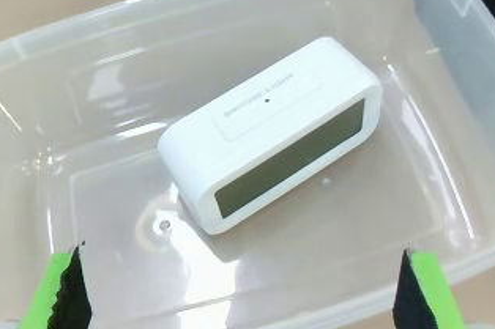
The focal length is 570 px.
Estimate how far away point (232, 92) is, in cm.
33.6
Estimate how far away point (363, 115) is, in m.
0.348
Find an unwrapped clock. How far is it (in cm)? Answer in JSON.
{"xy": [271, 129], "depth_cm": 32.0}
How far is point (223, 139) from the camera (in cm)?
32.1
